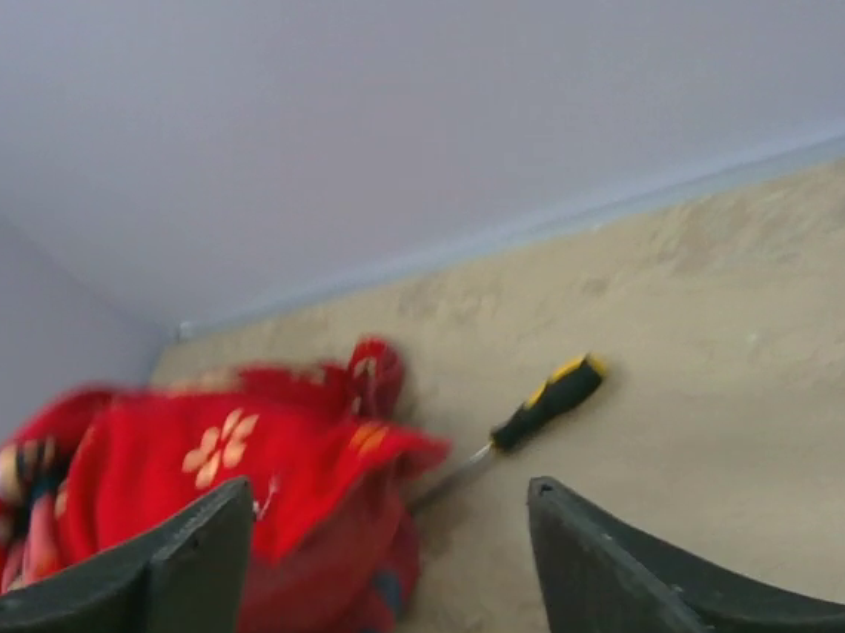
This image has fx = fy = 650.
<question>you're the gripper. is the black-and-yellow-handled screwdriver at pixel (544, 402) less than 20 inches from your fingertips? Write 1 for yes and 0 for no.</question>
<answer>1</answer>
